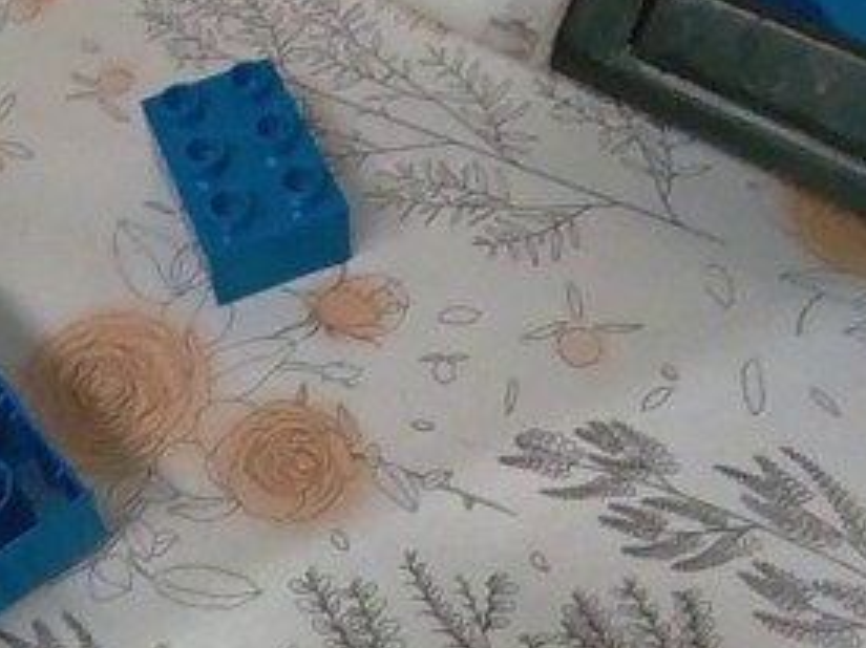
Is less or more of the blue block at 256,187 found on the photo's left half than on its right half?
more

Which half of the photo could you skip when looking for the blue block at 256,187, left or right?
right

